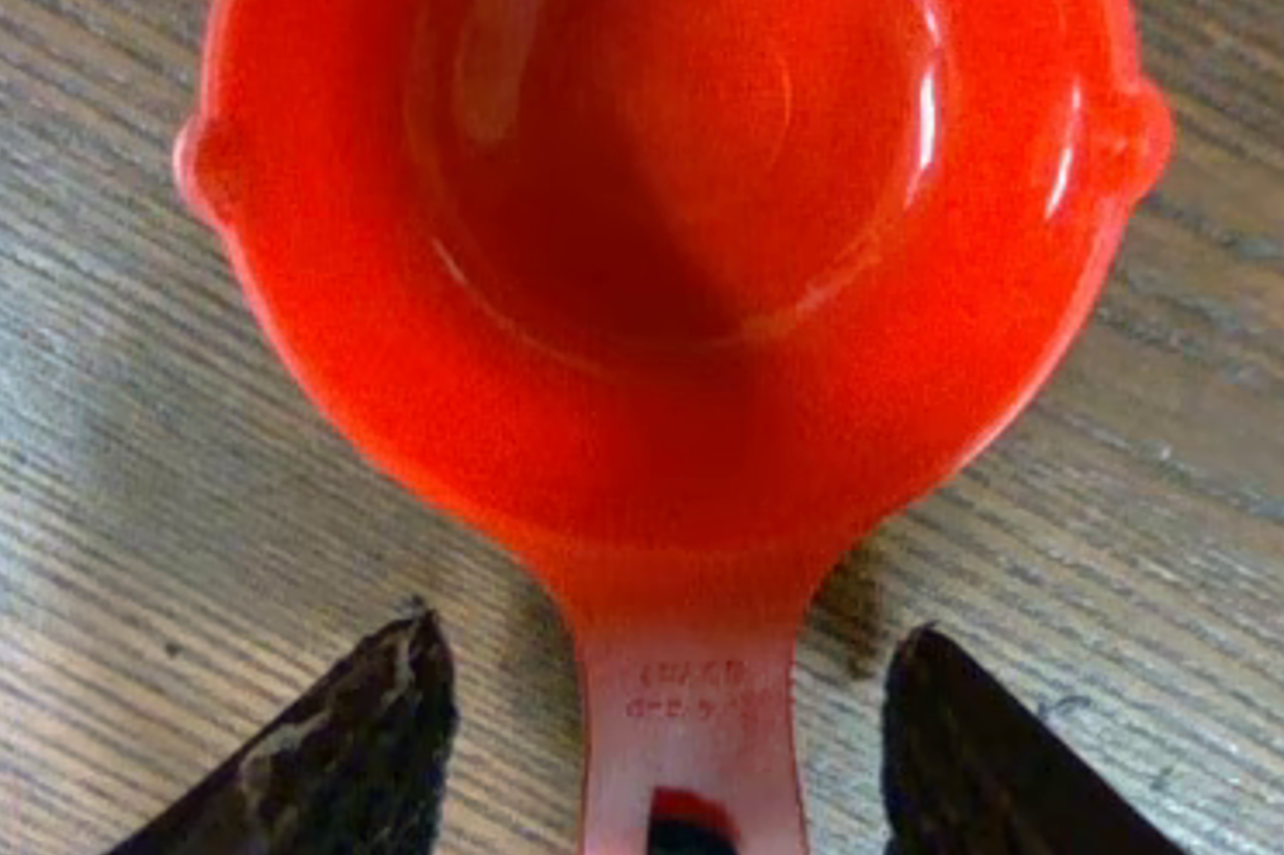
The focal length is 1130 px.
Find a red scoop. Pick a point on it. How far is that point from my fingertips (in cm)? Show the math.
Where the fingertips would meet: at (676, 687), depth ≈ 9.5 cm
Red scoop: at (669, 77), depth ≈ 9.6 cm
Ahead = object depth - fingertip depth = 9.6 - 9.5 = 0.1 cm
Right of the fingertips ≈ -0.1 cm
Down from the fingertips ≈ -5.2 cm
Total distance = sqrt(ahead^2 + right^2 + down^2) = sqrt(0.1^2 + (-0.1)^2 + (-5.2)^2) = 5.2 cm
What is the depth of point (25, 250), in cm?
10.3
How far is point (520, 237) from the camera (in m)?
0.097
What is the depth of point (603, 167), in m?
0.097
